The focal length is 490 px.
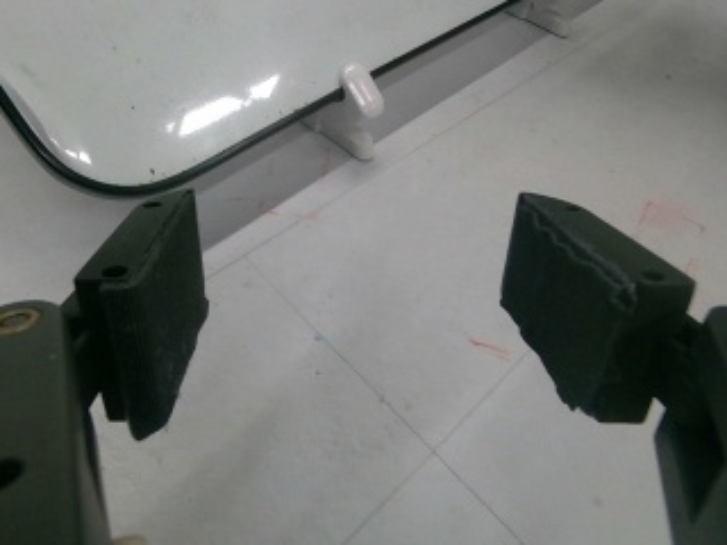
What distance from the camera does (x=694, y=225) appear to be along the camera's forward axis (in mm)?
219

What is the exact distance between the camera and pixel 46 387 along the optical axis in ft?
0.19

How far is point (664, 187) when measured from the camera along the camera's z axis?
231mm

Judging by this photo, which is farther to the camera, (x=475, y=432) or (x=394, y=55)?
(x=394, y=55)

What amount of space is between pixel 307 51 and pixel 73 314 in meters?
0.14

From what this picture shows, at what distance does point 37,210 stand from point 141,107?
69mm

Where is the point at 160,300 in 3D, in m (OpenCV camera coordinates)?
(-0.034, 0.005, 0.081)

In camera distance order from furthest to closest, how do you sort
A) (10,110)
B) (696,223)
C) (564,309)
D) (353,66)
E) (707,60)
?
(707,60), (696,223), (353,66), (10,110), (564,309)

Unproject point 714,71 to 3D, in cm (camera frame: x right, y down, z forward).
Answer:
(20.0, -11.6, 29.8)

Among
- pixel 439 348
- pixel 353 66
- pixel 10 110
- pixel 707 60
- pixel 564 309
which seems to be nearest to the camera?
pixel 564 309

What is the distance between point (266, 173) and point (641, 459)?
6.51 inches

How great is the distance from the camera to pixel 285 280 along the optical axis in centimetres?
17.3

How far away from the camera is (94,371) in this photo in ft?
0.24

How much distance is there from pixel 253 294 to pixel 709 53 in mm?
314

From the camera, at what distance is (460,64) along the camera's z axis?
269mm

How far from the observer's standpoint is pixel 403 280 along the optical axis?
7.12 inches

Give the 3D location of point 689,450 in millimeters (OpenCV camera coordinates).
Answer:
(46, 25, 73)

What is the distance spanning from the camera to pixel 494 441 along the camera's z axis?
0.15 m

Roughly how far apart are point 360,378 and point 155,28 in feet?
0.42

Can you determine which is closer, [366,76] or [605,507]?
[605,507]

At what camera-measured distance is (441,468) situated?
14.3 cm

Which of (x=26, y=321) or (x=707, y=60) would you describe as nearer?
(x=26, y=321)
